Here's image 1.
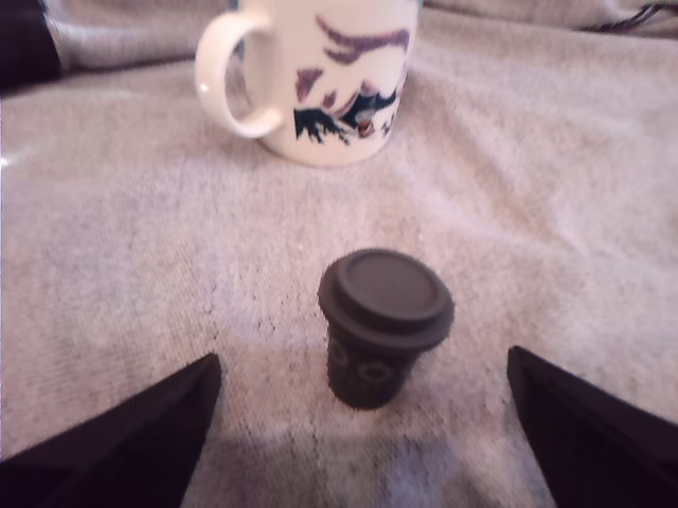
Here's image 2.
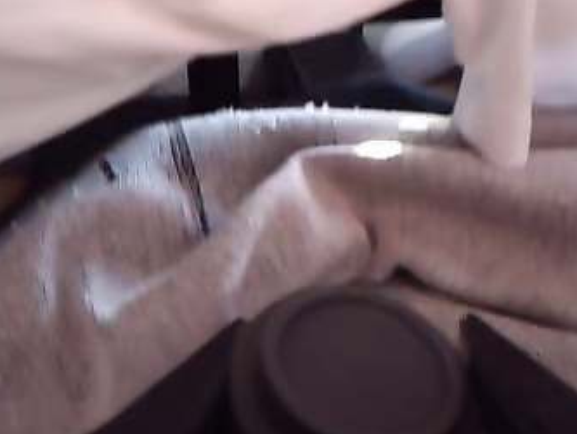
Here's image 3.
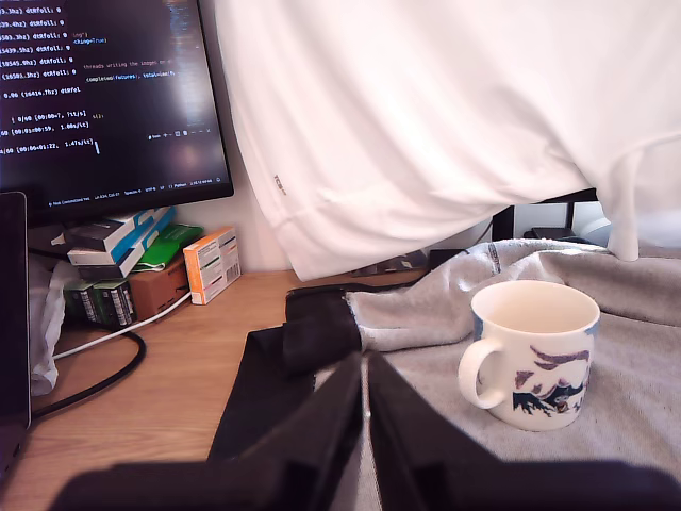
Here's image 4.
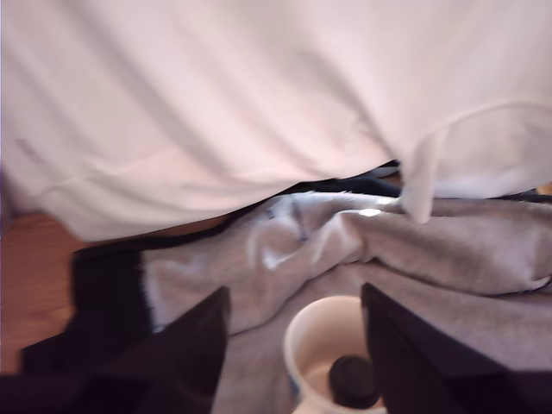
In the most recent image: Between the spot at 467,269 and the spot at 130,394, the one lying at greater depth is the spot at 467,269.
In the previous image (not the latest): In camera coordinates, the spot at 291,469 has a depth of 60 mm.
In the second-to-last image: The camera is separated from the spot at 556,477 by 54 mm.
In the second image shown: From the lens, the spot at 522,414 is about 97 mm away.
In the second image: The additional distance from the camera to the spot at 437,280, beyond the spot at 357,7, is 58 mm.
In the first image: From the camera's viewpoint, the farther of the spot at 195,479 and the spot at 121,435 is the spot at 195,479.
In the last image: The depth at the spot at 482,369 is 73 mm.
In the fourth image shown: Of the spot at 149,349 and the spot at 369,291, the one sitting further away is the spot at 369,291.
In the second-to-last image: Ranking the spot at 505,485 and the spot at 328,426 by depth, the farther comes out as the spot at 328,426.
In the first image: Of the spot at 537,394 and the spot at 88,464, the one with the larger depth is the spot at 537,394.
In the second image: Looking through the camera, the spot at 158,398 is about 105 mm away.
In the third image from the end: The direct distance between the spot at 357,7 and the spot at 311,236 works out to 115 mm.
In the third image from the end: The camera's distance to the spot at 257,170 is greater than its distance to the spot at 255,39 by 82 mm.
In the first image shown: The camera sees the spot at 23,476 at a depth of 66 mm.
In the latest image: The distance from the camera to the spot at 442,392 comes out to 71 mm.
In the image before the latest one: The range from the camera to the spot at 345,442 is 98 mm.
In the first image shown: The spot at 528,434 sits 119 mm from the camera.
